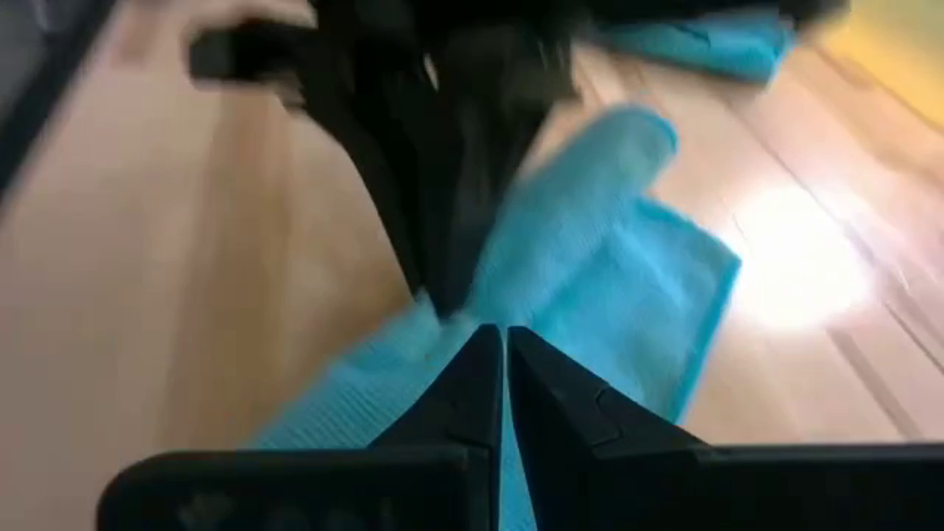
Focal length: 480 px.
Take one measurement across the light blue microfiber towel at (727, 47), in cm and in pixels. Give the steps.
Physical size ~ 13.4 cm
Edge pixels: (614, 47), (791, 47)
Apparent size = 791 - 614 = 177 px
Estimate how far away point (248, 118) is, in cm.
22.3
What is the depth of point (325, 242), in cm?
18.5
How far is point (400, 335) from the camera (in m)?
0.150
